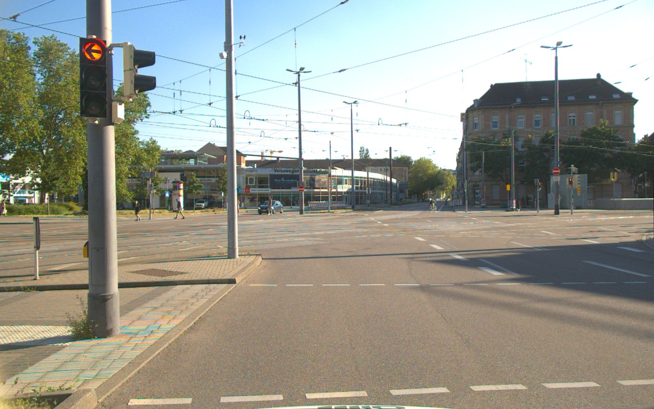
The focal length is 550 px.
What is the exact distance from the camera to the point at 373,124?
30.1 metres

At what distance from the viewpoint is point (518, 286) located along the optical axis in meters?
10.6

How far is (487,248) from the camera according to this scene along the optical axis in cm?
1807

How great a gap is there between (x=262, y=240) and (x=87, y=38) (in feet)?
50.7

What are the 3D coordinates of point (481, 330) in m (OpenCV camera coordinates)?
(1.81, 1.50, 6.72)

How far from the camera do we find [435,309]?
8.08 metres

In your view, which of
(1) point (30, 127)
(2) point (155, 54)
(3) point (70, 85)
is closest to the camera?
(2) point (155, 54)

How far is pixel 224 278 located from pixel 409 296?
3406 mm

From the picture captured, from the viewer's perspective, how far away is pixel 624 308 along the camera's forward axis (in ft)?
27.1

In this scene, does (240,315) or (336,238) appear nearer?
(240,315)

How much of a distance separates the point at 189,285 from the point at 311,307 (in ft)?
9.48

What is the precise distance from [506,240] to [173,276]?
14480mm

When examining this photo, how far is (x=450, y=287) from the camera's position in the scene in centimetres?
1024

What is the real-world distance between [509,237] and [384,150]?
89.2 ft

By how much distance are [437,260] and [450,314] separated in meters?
7.23

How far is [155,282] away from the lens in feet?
32.7

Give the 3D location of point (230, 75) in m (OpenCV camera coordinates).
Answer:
(-2.50, -2.94, 13.53)

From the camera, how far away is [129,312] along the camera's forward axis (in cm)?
747

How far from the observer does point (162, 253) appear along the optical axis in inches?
646

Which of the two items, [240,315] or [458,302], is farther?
[458,302]

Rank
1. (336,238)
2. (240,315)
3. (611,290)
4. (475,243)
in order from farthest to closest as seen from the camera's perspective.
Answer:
(336,238)
(475,243)
(611,290)
(240,315)

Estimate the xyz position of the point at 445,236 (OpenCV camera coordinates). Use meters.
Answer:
(4.71, 1.39, 22.98)

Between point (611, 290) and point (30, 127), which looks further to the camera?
point (30, 127)
